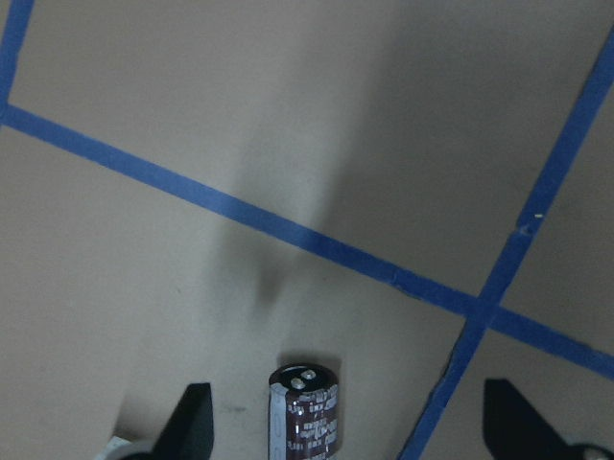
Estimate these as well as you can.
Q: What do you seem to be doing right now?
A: Picking up a small cylindrical object
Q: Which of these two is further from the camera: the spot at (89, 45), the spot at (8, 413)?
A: the spot at (8, 413)
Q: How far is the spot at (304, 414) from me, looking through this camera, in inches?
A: 7.1 inches
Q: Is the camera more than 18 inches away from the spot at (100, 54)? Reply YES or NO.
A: NO
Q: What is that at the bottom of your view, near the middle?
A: It's a small dark cylinder with a shiny top that looks like a battery.
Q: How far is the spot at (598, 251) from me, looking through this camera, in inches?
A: 7.4 inches
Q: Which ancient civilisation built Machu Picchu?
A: The Inca
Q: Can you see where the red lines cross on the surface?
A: The lines cross, but they're blue, not red.
